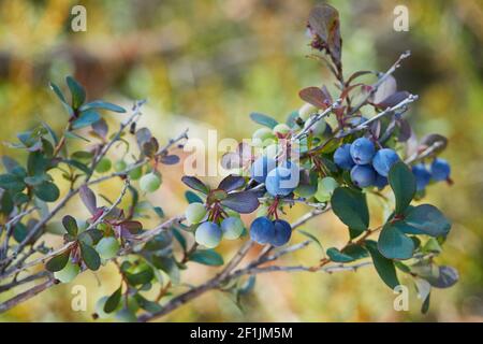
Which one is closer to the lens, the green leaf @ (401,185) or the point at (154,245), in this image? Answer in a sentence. The closer one is the green leaf @ (401,185).
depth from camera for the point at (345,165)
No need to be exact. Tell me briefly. Around 216 mm.
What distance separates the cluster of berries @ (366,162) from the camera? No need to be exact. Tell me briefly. Somewhere near 213 mm.
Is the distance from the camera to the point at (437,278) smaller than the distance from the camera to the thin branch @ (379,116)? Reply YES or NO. NO
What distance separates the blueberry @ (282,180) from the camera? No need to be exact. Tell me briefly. About 200 mm.
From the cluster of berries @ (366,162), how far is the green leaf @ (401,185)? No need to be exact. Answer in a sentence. They're about 11 mm apart.
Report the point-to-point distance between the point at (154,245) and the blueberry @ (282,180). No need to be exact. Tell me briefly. About 58 mm, straight-line.
